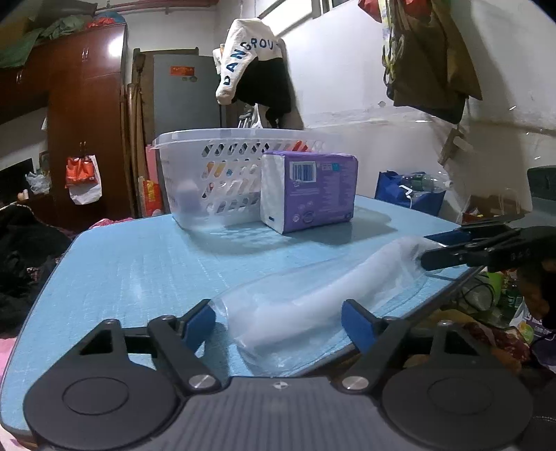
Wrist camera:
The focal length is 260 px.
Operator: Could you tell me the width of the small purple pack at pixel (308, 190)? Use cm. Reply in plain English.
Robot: The span of the small purple pack at pixel (308, 190) from edge to edge is 13.0 cm.
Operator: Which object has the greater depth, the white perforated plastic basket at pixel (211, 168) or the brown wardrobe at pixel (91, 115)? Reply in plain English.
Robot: Looking at the white perforated plastic basket at pixel (211, 168) and the brown wardrobe at pixel (91, 115), the one further back is the brown wardrobe.
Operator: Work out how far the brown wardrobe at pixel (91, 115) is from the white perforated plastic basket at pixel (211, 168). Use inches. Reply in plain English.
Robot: From the brown wardrobe at pixel (91, 115) to the white perforated plastic basket at pixel (211, 168) it is 91.6 in.
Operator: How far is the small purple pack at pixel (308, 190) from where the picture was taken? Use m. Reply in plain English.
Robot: From where the picture was taken, the small purple pack at pixel (308, 190) is about 0.307 m away.
